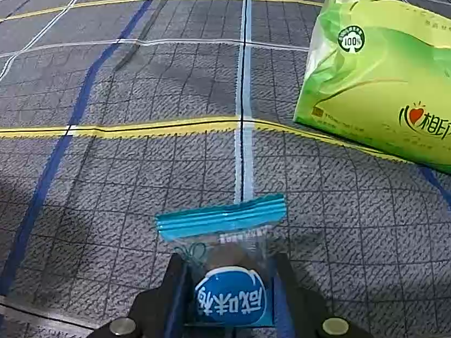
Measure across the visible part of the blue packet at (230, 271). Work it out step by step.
Actual size ≈ 3.9 cm
Edge pixels: (219, 206), (240, 325)
Apparent size = √((240 - 219)² + (325 - 206)²) = 121 px
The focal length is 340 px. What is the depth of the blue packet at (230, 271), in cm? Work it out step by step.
Depth = focal length × actual size / apparent size = 340 × 3.9 / 121 = 11.0 cm
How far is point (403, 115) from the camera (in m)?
0.14
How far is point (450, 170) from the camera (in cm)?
15.2
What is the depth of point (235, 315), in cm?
9.6
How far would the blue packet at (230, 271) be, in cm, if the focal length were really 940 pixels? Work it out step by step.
Depth = focal length × actual size / apparent size = 940 × 3.9 / 121 = 30.3 cm
